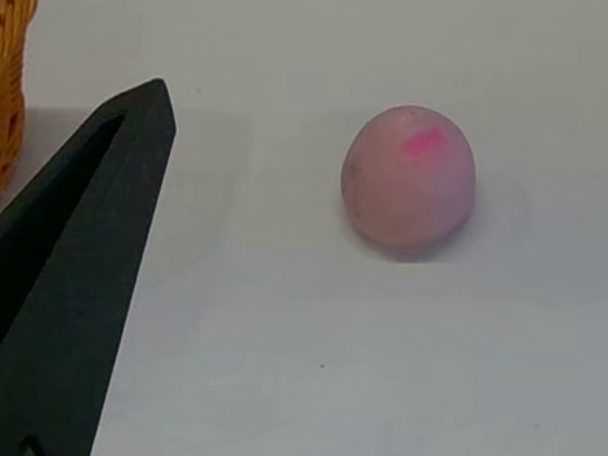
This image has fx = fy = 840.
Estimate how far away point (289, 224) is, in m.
0.376
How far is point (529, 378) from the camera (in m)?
0.310
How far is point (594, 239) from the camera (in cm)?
36.3
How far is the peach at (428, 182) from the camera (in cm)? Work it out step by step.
Real size ≈ 5.5 cm
Opposite edges: (341, 182), (476, 182)
Size in the image = 476 − 341 = 135 px
Distance from the camera = focal length × real size ÷ size in the image = 840 × 5.5 ÷ 135 = 34.2 cm
